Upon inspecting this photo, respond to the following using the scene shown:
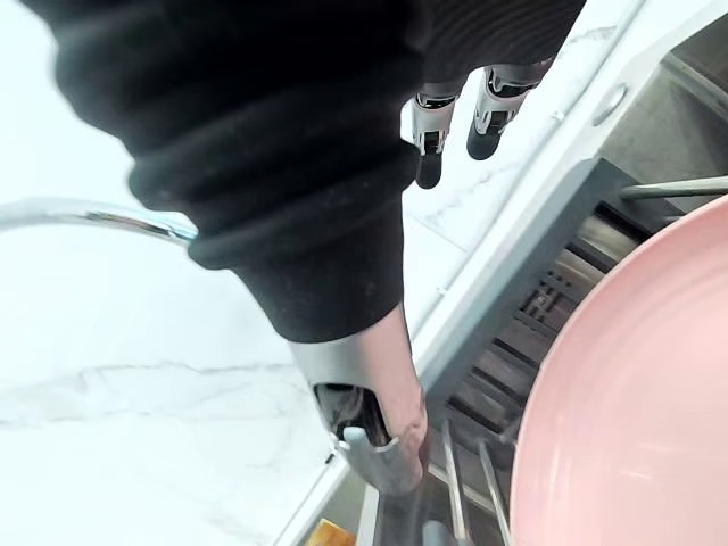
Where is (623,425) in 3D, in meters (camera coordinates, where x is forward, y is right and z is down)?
(0.152, 0.119, 0.061)

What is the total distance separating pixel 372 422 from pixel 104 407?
1.598 ft

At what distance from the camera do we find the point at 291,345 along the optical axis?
72 mm

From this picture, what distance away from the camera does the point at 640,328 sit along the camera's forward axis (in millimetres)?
149

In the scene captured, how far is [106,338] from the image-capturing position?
409 millimetres

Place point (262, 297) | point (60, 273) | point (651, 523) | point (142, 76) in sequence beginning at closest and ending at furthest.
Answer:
point (142, 76), point (262, 297), point (651, 523), point (60, 273)

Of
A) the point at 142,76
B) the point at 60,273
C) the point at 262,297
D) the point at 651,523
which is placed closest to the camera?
the point at 142,76

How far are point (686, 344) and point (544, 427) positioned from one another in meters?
0.070

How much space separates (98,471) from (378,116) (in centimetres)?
58.4

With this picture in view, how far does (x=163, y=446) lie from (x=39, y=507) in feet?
0.638

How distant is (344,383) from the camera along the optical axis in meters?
0.074

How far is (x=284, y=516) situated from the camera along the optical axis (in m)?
0.459

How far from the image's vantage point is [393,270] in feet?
0.216

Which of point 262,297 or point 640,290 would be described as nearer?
point 262,297

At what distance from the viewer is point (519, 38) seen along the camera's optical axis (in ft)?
0.233

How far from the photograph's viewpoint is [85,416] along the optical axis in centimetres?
42.6

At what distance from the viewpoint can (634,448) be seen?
0.147 m

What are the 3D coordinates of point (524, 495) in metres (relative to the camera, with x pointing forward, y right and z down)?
(0.172, 0.085, 0.104)

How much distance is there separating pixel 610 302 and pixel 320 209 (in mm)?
157

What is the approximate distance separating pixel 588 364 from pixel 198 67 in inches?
7.33

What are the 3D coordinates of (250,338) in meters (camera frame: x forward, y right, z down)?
(0.427, -0.132, 0.063)

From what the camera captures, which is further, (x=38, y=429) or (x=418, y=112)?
(x=38, y=429)

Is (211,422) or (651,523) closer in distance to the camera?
(651,523)
